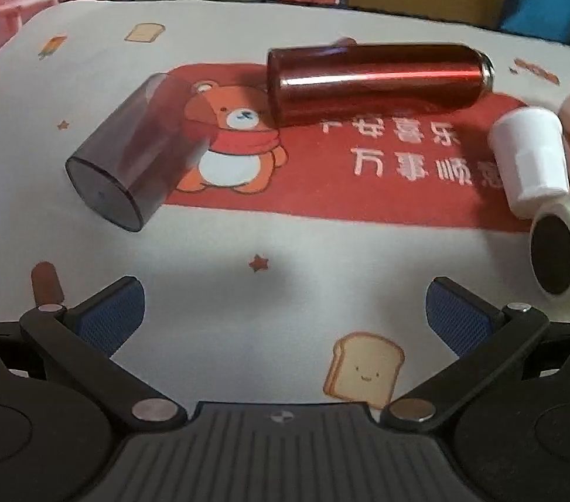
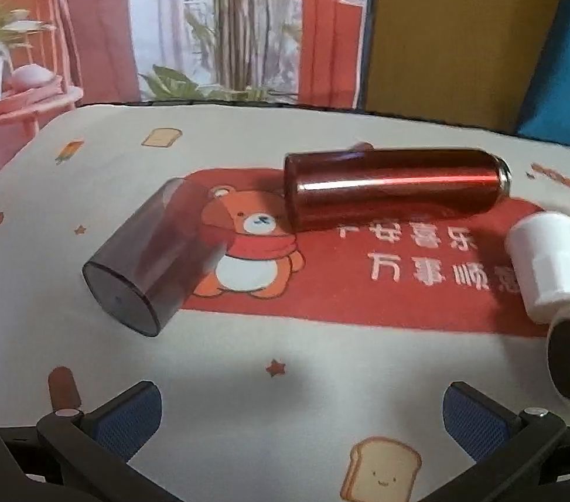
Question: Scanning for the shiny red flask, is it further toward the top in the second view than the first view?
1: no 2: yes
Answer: 1

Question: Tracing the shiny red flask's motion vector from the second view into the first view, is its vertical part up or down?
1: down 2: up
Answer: 2

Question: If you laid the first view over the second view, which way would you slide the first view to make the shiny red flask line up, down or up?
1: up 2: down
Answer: 2

